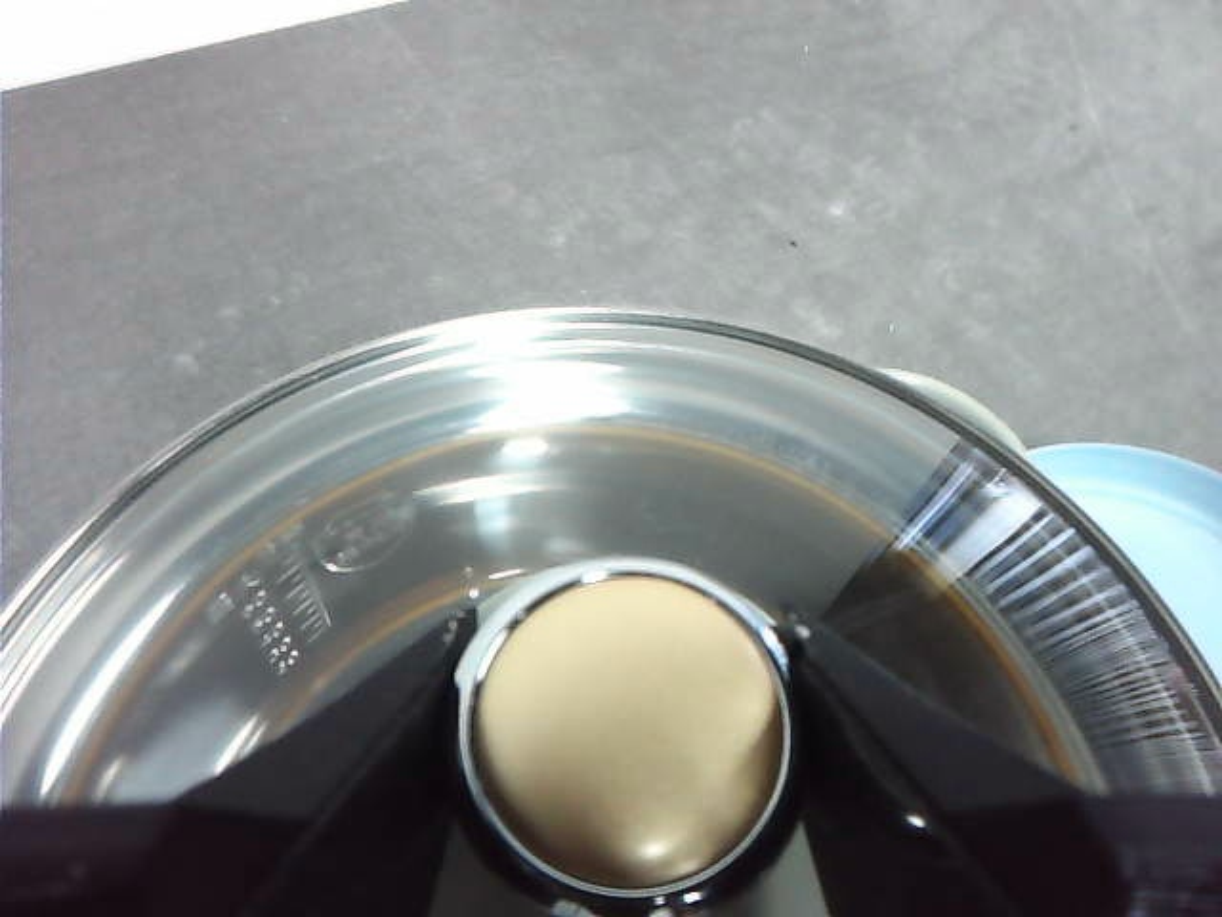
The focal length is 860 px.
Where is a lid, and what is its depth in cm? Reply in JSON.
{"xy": [451, 463], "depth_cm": 18.7}
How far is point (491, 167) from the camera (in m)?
0.464
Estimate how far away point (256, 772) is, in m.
0.084
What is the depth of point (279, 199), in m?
0.435
